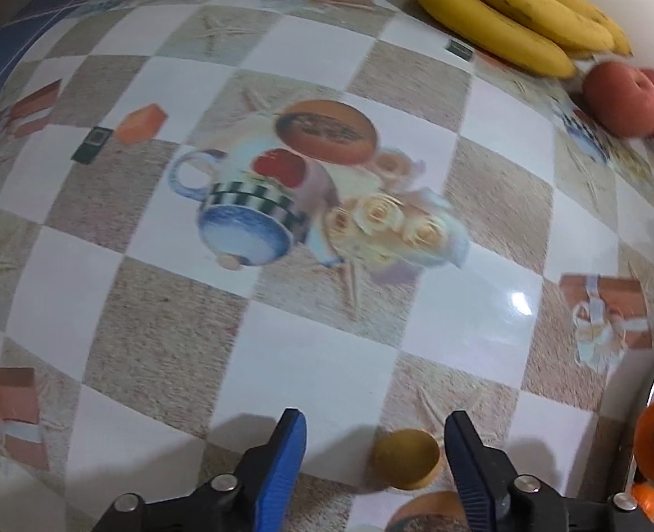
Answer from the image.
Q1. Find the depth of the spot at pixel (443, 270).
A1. 0.154 m

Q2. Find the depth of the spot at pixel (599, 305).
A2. 0.159 m

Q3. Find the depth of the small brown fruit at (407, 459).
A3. 0.109 m

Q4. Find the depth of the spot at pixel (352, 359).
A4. 0.139 m

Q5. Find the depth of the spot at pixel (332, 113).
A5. 0.174 m

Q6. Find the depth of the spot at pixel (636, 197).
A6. 0.193 m

